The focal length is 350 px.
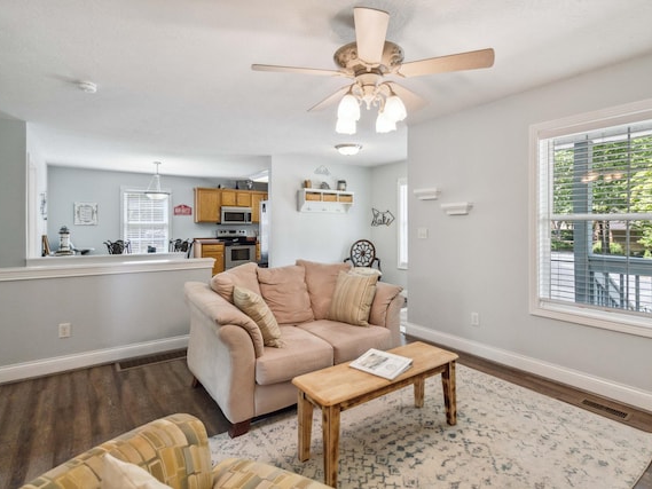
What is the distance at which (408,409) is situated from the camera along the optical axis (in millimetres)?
2479

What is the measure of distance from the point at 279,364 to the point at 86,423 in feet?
4.48

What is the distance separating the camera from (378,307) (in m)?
3.06

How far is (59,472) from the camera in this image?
90 cm

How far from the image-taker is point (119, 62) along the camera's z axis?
2556 mm

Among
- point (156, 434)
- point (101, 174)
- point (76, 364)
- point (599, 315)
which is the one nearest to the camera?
point (156, 434)

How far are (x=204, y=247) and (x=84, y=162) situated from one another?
261 cm

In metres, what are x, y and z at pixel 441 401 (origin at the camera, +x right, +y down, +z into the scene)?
(0.86, 1.16, 2.60)

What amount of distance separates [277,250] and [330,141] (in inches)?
75.2

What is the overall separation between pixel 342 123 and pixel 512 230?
205cm

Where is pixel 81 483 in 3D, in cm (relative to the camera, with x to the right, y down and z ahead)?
(-61, 60, 89)

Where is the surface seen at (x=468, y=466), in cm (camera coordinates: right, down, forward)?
(76, 119, 188)

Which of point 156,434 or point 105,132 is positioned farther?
point 105,132

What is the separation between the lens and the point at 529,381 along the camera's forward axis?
289cm

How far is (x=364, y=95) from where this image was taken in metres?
2.06

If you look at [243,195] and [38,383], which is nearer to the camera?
[38,383]

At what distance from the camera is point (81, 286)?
335 cm

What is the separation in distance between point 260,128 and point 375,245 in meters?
3.45

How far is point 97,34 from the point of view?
2.20 m

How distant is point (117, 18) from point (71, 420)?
255cm

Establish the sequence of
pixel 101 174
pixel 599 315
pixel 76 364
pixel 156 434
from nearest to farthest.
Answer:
1. pixel 156 434
2. pixel 599 315
3. pixel 76 364
4. pixel 101 174

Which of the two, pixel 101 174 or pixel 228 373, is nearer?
pixel 228 373

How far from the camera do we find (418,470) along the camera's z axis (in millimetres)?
1860
